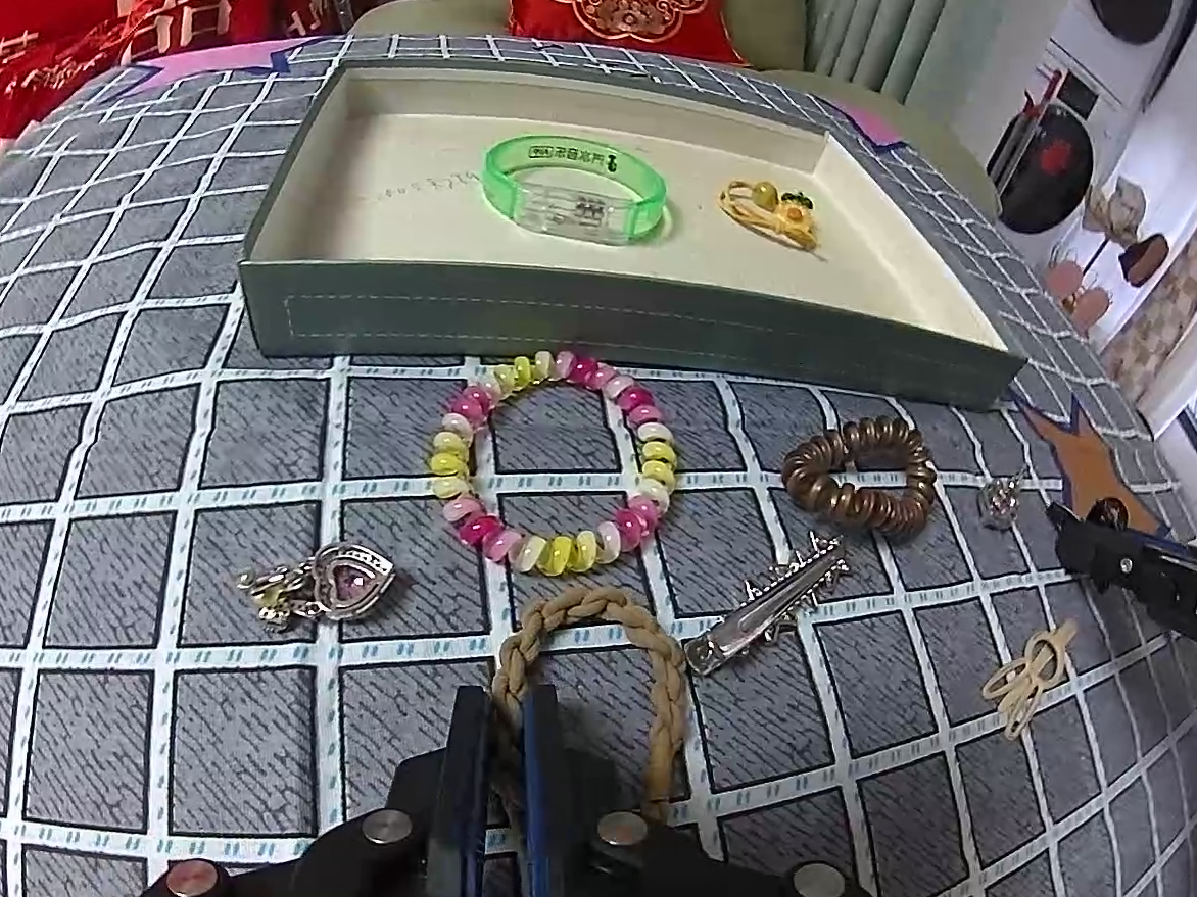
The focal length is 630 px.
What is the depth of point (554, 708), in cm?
11.0
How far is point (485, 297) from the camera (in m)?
0.164
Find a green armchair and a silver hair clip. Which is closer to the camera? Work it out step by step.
Green armchair: at (776, 45), depth ~ 88.5 cm
Silver hair clip: at (339, 579), depth ~ 14.0 cm
Depths: 14.0 < 88.5
Closer to the camera: silver hair clip
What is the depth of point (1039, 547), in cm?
17.9
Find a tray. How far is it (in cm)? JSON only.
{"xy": [374, 238], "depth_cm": 21.0}
